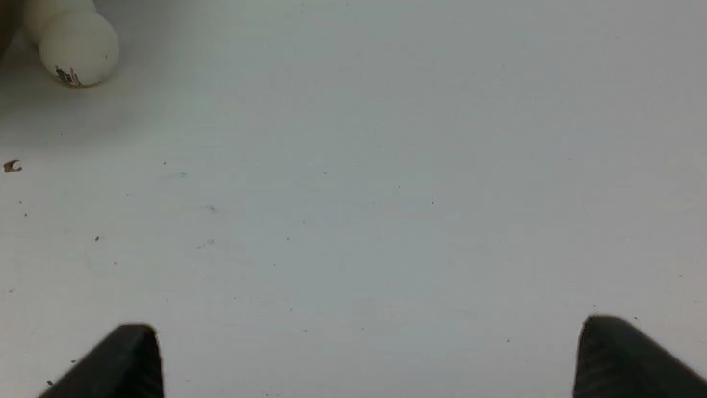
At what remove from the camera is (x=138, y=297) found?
1.129 ft

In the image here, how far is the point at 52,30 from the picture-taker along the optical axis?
451mm

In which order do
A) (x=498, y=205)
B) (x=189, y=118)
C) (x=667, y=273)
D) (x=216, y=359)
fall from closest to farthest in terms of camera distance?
(x=216, y=359) → (x=667, y=273) → (x=498, y=205) → (x=189, y=118)

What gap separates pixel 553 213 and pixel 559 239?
0.70 inches

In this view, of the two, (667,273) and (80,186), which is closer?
(667,273)

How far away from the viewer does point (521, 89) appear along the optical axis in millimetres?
470

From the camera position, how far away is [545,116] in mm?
449

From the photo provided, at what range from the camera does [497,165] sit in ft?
1.36

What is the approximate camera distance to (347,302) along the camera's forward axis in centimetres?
34.4

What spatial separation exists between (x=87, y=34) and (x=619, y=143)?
10.85 inches

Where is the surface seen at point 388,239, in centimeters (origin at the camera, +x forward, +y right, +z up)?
(37.2, 1.5, -1.7)

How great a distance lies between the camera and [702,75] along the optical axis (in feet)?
1.59

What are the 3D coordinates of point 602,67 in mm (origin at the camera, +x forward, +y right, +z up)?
(488, 139, 73)

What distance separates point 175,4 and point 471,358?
1.077ft

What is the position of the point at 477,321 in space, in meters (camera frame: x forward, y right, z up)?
(0.336, 0.047, -0.046)

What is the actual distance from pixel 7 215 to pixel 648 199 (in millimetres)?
285

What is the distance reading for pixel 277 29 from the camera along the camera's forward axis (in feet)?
1.71

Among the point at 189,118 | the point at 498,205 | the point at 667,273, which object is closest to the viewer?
the point at 667,273

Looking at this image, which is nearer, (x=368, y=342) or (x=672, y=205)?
(x=368, y=342)

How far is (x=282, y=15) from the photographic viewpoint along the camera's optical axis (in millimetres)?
535

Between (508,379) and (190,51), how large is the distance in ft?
0.92

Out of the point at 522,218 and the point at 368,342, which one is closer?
the point at 368,342

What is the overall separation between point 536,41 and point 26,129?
11.34 inches
